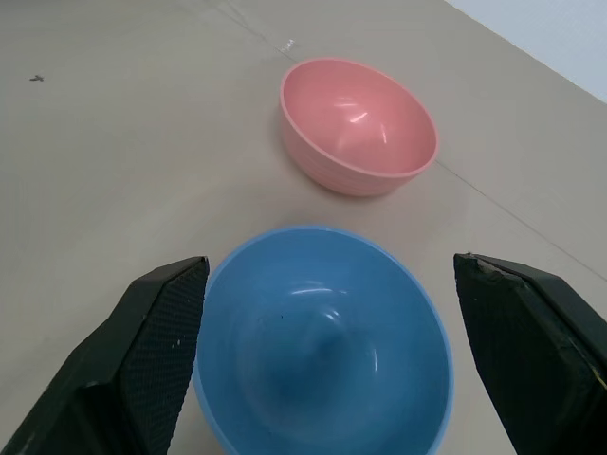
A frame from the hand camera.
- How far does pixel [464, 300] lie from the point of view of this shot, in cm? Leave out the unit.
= 9.4
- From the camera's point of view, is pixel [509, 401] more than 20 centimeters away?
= No
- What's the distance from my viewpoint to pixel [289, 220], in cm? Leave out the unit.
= 27.7
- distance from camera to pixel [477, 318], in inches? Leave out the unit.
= 3.4
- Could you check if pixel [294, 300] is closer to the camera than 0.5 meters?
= Yes
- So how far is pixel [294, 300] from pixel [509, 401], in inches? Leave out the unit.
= 6.1
